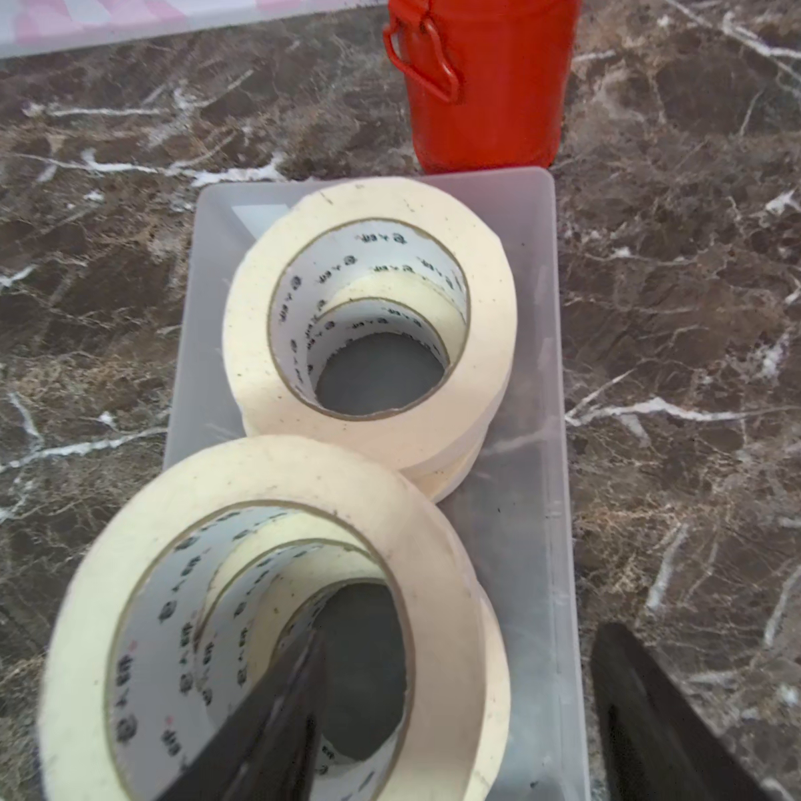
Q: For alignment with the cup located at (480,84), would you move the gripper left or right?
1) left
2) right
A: 2
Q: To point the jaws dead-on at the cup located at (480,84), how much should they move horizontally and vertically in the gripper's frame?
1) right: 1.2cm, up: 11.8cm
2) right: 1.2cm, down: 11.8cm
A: 1
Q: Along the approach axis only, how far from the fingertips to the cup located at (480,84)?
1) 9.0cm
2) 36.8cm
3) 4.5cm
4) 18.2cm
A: 4
